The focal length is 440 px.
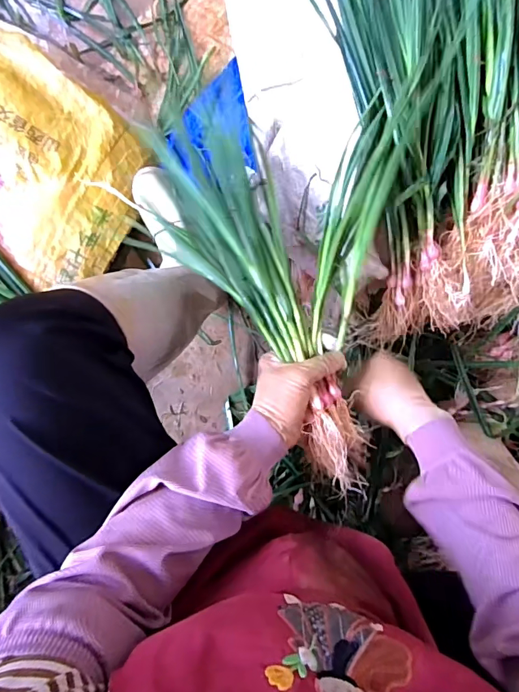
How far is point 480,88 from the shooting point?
1.686 feet

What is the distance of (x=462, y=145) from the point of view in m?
0.53

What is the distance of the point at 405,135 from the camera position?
501 mm

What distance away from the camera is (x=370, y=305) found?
2.044ft

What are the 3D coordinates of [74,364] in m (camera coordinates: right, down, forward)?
(-0.146, 0.015, 0.349)

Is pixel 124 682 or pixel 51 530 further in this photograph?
pixel 51 530

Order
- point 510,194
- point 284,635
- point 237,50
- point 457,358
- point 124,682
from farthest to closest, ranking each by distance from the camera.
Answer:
1. point 457,358
2. point 237,50
3. point 510,194
4. point 284,635
5. point 124,682

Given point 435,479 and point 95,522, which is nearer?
point 95,522

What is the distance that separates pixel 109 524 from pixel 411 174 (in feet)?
1.58

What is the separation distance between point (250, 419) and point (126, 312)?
169 mm

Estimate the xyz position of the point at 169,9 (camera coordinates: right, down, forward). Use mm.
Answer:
(-156, -587, 773)

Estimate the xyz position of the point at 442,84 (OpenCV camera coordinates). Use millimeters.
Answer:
(213, -304, 514)

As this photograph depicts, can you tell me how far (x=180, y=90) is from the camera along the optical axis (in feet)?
2.52

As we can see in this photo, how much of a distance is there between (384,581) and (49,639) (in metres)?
0.31

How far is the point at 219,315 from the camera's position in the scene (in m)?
0.76

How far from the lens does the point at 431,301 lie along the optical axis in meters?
0.56

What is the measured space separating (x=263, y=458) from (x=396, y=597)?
7.73 inches

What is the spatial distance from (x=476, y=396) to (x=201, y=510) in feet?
1.66

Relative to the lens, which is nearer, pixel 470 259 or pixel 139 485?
pixel 139 485

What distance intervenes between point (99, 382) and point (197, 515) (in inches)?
5.42

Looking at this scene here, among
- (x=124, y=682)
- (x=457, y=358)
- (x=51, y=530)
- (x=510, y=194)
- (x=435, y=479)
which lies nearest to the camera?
(x=124, y=682)

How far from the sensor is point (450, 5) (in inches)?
20.16

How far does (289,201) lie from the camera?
605 millimetres
